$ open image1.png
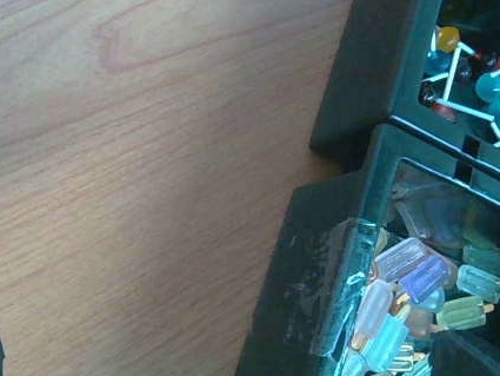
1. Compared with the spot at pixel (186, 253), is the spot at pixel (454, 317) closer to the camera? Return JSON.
{"answer": false}
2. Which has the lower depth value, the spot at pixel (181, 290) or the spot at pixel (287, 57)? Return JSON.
{"answer": "spot at pixel (181, 290)"}
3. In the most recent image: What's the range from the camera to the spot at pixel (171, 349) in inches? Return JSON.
{"answer_in": 7.7}
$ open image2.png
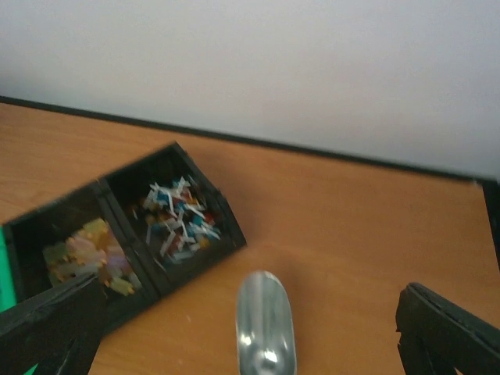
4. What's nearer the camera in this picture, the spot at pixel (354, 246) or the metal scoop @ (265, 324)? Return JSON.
{"answer": "metal scoop @ (265, 324)"}
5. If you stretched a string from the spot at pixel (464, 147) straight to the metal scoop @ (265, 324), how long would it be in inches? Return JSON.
{"answer_in": 16.2}
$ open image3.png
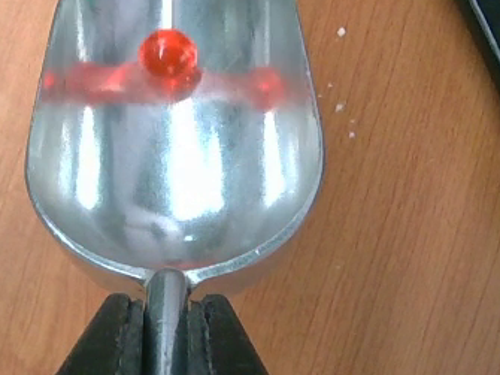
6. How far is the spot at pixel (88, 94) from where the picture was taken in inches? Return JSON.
{"answer_in": 4.6}
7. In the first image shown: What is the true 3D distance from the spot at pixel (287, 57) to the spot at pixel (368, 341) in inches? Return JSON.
{"answer_in": 5.6}
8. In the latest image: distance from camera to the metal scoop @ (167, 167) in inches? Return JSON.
{"answer_in": 4.4}
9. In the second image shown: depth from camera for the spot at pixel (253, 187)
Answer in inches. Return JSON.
{"answer_in": 18.9}
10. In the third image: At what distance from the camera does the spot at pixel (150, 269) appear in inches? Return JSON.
{"answer_in": 3.9}
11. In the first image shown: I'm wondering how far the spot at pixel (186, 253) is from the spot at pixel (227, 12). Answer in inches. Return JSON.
{"answer_in": 4.6}
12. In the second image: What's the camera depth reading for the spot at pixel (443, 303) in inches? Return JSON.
{"answer_in": 2.9}
